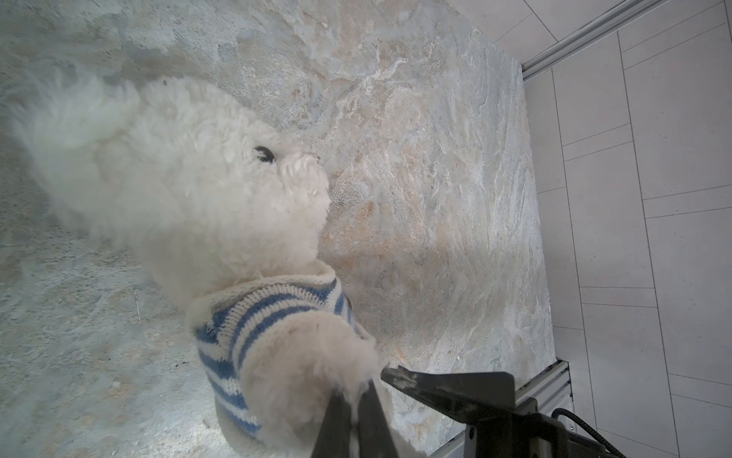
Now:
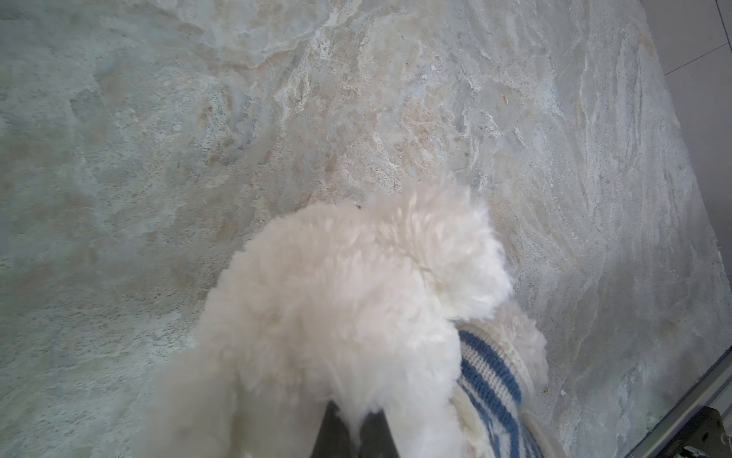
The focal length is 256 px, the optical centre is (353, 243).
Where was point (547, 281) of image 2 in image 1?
[461, 284]
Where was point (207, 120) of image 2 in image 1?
[295, 97]
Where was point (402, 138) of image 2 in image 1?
[400, 161]
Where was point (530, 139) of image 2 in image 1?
[466, 194]
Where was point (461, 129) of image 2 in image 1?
[431, 171]
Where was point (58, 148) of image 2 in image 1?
[202, 69]
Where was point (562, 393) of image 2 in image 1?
[458, 358]
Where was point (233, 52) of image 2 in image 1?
[319, 66]
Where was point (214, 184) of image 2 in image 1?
[290, 137]
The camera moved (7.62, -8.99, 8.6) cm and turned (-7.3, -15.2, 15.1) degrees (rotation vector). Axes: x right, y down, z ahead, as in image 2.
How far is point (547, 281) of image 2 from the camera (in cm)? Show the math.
In image 1: (461, 284)
Lens distortion: small
With the camera's turn undone = (461, 284) rotated by (7.3, 15.2, -15.1) degrees = (556, 211)
Shift in y = 211 - 281 = -70 px
Pixels from centre = 211 - 243 = -32 px
Depth = (focal length * move down - pixels from centre * move ahead) / shift = (256 * (-8.99) - (-32) * 8.6) / (-70) = (-2301.44 - (-275.2)) / (-70) = -2026.24 / (-70) = 28.9 cm
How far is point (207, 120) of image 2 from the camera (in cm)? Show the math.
In image 1: (295, 97)
Lens distortion: small, but non-square pixels can throw off triangulation
Estimated depth: about 19.2 cm
